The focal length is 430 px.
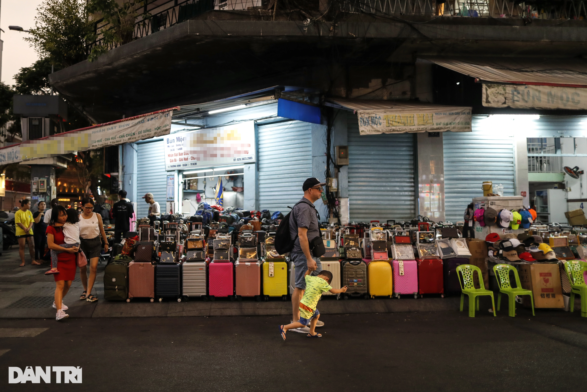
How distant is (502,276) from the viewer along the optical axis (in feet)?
24.3

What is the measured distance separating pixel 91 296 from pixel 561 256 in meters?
8.92

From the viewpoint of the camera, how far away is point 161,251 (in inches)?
318

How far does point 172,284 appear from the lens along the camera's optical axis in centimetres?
782

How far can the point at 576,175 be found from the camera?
1396cm

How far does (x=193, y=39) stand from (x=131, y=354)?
7999mm

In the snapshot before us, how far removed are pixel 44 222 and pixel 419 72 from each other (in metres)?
11.8

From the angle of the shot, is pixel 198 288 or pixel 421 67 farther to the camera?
pixel 421 67

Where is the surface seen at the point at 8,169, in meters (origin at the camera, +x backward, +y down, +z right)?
(-31.30, -1.91, -20.85)

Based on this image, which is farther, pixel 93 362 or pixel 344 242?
pixel 344 242

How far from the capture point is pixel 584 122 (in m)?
13.9

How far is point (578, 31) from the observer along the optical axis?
449 inches

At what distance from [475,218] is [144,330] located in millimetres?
7315

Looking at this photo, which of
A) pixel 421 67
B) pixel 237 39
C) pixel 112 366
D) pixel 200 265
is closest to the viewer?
pixel 112 366

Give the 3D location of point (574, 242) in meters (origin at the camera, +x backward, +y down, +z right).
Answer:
(-8.70, 0.95, 5.73)

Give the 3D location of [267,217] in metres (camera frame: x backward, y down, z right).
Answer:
(-13.05, 0.64, -0.80)

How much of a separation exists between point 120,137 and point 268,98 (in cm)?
417

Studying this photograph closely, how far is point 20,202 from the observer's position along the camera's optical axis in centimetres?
1203

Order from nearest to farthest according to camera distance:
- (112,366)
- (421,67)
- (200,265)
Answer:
(112,366)
(200,265)
(421,67)

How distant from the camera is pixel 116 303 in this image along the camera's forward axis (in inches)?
305

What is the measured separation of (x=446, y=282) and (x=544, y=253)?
1742 millimetres

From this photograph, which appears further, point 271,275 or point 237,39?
point 237,39

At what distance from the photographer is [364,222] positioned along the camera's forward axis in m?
12.8
